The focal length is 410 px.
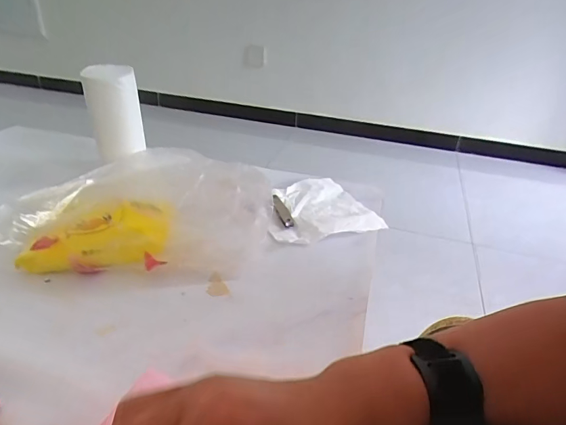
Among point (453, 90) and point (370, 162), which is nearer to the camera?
point (453, 90)

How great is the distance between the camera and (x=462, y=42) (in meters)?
0.917

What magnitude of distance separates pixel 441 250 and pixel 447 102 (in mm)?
411

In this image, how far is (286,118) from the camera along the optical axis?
1.345m

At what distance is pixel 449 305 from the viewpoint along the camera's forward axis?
1018 mm

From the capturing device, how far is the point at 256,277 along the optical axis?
43.5cm

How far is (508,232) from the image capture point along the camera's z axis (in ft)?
3.869

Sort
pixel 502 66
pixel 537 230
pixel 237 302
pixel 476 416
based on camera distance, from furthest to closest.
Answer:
pixel 537 230
pixel 502 66
pixel 237 302
pixel 476 416

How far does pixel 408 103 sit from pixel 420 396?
3.435ft

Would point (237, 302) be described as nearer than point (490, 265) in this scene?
Yes

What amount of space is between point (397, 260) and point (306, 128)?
0.579 m

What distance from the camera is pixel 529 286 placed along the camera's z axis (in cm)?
108.7

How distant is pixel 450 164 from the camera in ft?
4.374

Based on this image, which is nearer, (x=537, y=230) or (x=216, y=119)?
(x=537, y=230)

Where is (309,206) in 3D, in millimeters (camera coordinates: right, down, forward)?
(35, -9, 550)

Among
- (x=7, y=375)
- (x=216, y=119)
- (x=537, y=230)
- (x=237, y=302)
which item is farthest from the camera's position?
(x=216, y=119)

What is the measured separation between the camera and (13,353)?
1.129 ft

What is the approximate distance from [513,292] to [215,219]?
95.1 cm

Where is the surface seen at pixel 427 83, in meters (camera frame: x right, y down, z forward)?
(0.375, -0.334, 1.060)

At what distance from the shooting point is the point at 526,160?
1.271m

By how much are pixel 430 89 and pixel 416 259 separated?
0.452m

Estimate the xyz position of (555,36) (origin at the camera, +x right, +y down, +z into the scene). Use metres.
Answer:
(0.720, -0.464, 1.080)

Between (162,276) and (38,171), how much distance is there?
342 millimetres
